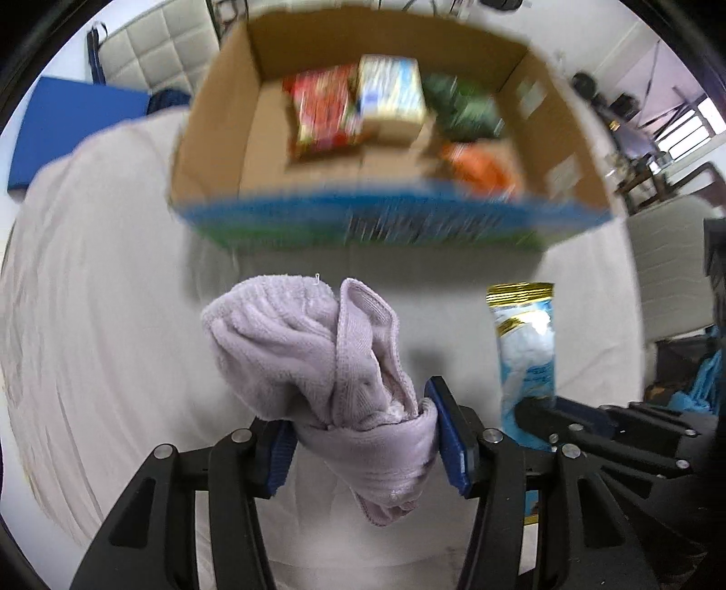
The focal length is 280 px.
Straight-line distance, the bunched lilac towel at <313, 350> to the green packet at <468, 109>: 0.335 m.
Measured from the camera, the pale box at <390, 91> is 0.234 m away.
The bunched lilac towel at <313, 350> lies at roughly 0.077 m from the camera.
